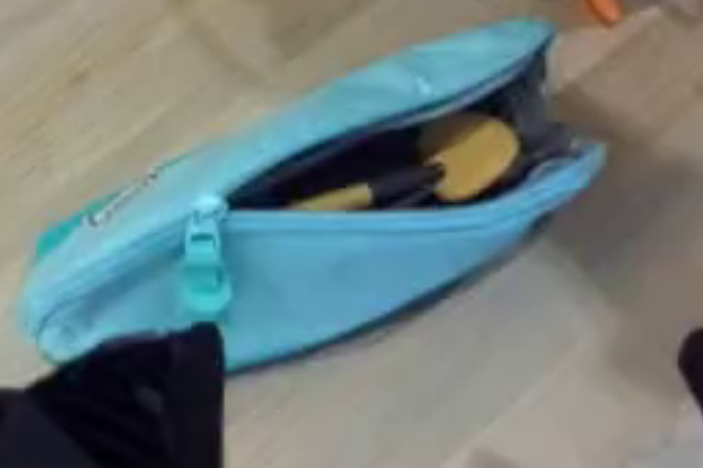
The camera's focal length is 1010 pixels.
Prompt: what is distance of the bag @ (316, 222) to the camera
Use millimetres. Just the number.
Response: 365

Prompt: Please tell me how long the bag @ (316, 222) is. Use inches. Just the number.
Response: 9.1

